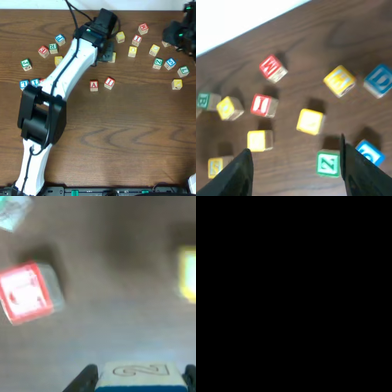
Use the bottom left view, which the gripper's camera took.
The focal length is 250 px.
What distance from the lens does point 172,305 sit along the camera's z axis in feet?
0.604

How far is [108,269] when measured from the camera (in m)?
0.190

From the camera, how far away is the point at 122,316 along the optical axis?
7.51 inches

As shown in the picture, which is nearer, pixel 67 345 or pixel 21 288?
pixel 21 288

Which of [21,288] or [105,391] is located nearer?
[105,391]

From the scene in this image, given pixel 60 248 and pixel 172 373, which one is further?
pixel 60 248

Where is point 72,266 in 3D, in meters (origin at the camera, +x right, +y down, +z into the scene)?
(-0.019, -0.021, 0.195)

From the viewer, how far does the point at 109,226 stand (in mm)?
188

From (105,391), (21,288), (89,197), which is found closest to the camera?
(105,391)

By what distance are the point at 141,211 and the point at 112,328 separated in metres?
0.091

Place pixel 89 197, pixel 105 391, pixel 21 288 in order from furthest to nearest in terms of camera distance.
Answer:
pixel 89 197 → pixel 21 288 → pixel 105 391

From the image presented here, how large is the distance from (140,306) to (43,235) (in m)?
0.091

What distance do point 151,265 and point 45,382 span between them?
0.122 m

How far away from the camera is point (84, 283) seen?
19.4cm

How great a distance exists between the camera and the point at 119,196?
18.6 cm

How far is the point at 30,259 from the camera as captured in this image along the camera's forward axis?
0.199m

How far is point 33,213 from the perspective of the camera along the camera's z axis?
19.7 cm

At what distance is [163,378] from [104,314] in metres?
0.117

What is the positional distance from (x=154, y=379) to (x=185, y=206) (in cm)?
14.6

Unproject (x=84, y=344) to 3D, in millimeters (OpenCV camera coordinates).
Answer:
(-10, 39, 196)

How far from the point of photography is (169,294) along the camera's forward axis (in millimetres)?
184

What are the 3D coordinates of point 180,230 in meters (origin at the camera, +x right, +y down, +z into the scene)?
(0.062, -0.048, 0.180)

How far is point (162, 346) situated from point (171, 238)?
0.083 m
